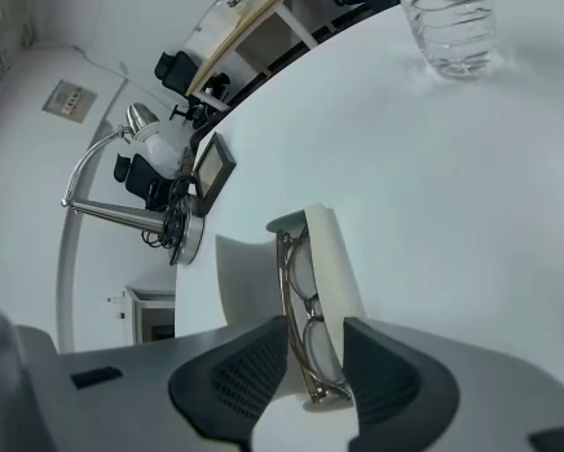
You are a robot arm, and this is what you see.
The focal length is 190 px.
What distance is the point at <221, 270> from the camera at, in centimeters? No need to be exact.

approx. 20 cm

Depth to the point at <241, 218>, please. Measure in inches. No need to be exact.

approx. 11 in

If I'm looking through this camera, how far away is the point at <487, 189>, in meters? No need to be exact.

approx. 0.09 m

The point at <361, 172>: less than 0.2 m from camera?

yes

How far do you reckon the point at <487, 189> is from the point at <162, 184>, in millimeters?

approx. 2230 mm

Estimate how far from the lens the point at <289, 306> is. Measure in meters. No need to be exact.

approx. 0.18 m

